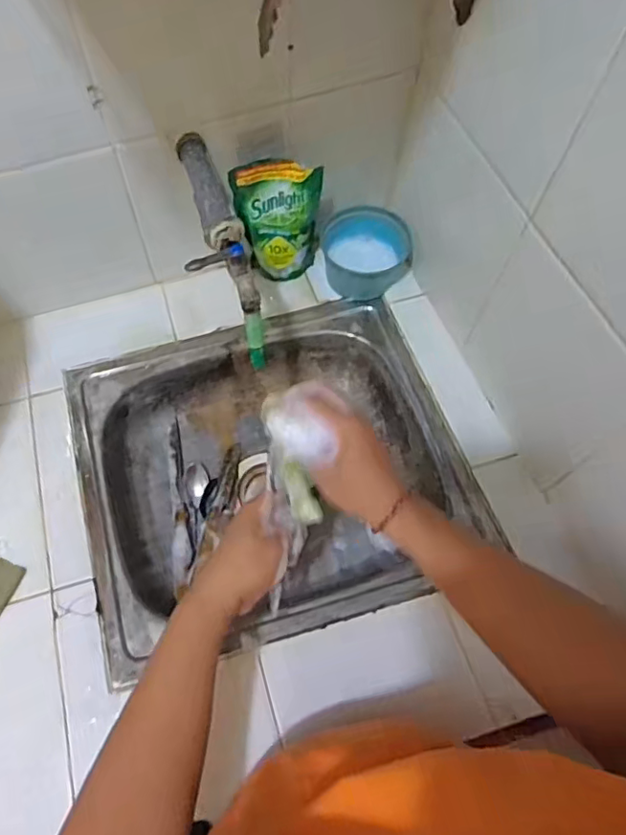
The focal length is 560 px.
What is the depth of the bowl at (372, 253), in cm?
75.4
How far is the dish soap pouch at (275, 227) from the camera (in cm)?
69.5
